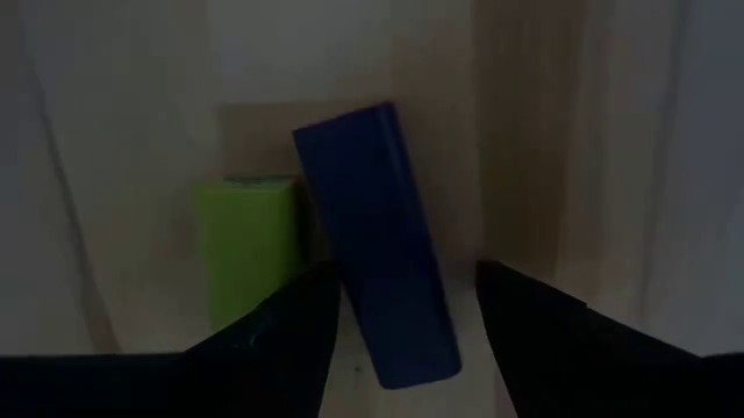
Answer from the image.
> the purple block at (x=374, y=237) how wide
2.5 centimeters
> What's the real length of the purple block at (x=374, y=237), longest dimension?
a. 20.2 centimeters
b. 32.4 centimeters
c. 7.9 centimeters
d. 12.6 centimeters
c
> The lime green block at (x=243, y=251) to the purple block at (x=374, y=237), how far?
a. 3.3 centimeters
b. 6.3 centimeters
c. 0.9 centimeters
d. 1.8 centimeters
a
> How far from the camera would you say the lime green block at (x=243, y=251) is?
a. 4.4 centimeters
b. 9.5 centimeters
b
